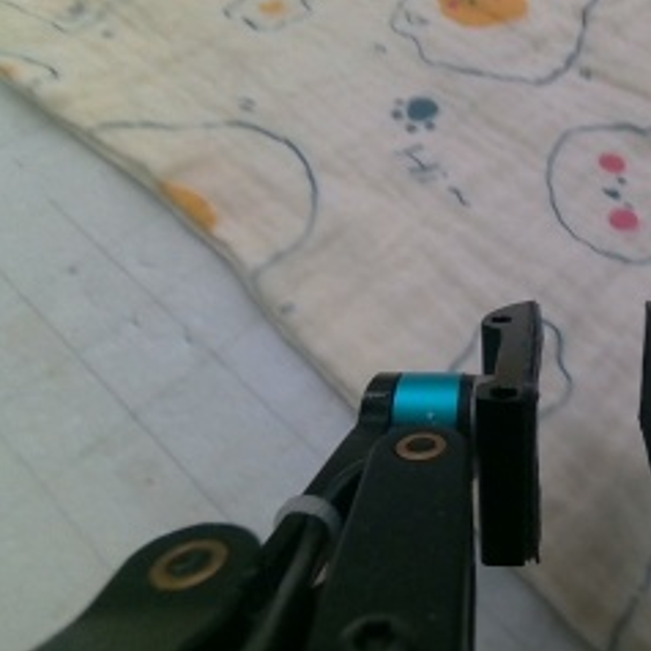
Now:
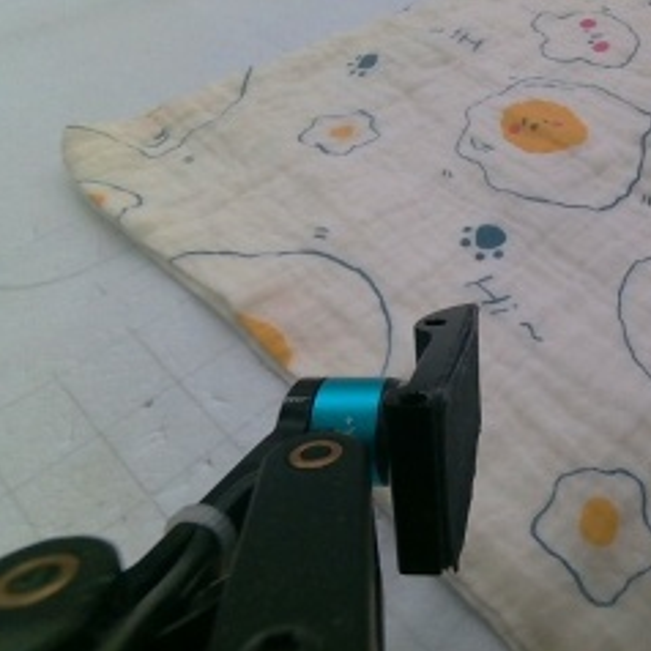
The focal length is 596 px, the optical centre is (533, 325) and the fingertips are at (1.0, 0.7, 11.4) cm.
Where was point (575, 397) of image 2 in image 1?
[499, 256]
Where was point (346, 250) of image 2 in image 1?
[273, 121]
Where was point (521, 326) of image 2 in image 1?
[449, 192]
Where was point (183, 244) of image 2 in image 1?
[102, 116]
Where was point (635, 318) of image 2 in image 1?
[564, 184]
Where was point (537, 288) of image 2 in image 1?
[467, 157]
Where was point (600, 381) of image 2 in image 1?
[524, 241]
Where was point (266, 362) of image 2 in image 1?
[192, 229]
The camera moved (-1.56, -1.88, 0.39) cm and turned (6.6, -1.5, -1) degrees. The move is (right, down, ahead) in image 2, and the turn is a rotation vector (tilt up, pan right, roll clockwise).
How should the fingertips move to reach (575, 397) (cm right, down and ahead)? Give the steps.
In image 1: (499, 256)
Lens distortion: small
With the camera's turn undone = (499, 256) rotated by (-6.6, 1.5, 1) degrees = (515, 325)
Parallax in y = 325 - 397 = -72 px
Pixels from centre = 325 - 325 = 0 px
Depth = (focal length * move down - pixels from centre * move ahead) / parallax = (596 * (-1.88) - 0 * 0.39) / (-72) = (-1120.48 - 0) / (-72) = -1120.48 / (-72) = 15.6 cm
Right of the camera = (x - centre x) * depth / focal length = (575 - 533) * 15.6 / 596 = 1.1 cm
Down from the camera = (y - centre y) * depth / focal length = (397 - 325) * 15.6 / 596 = 1.9 cm
Offset = (right, down, depth) - fingertips = (1.1, 1.9, 15.6) - (1.0, 0.7, 11.4) = (0.1, 1.2, 4.2) cm
Would the fingertips close on that exact spot? no
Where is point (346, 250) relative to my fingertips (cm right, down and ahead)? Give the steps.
In image 1: (273, 121)
Lens distortion: small
With the camera's turn undone = (273, 121) rotated by (-6.6, 1.5, 1) degrees = (302, 193)
Parallax in y = 193 - 250 = -57 px
Pixels from centre = 193 - 325 = -132 px
Depth = (focal length * move down - pixels from centre * move ahead) / parallax = (596 * (-1.88) - (-132) * 0.39) / (-57) = (-1120.48 - (-51.48)) / (-57) = -1069 / (-57) = 18.8 cm
Right of the camera = (x - centre x) * depth / focal length = (346 - 533) * 18.8 / 596 = -5.9 cm
Down from the camera = (y - centre y) * depth / focal length = (250 - 325) * 18.8 / 596 = -2.4 cm
Offset = (right, down, depth) - fingertips = (-5.9, -2.4, 18.8) - (1.0, 0.7, 11.4) = (-6.9, -3.1, 7.4) cm
Would the fingertips close on that exact spot? no
